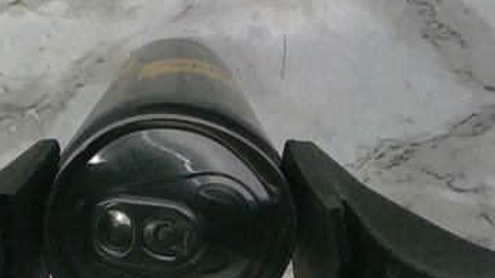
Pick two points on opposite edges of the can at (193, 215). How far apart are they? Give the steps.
Physical span ≈ 5.4 cm
Endpoints: (75, 134), (281, 275)
Span in pixels = √((281 - 75)² + (275 - 134)²) = 250 px
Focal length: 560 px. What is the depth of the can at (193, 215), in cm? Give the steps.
Distance from the camera = focal length · physical span / span in pixels = 560 · 5.4 / 250 = 12.1 cm
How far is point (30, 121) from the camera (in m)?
0.27
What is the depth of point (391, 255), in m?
0.07
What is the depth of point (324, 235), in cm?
10.8
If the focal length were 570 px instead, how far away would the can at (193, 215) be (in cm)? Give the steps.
Distance from the camera = focal length · physical span / span in pixels = 570 · 5.4 / 250 = 12.3 cm
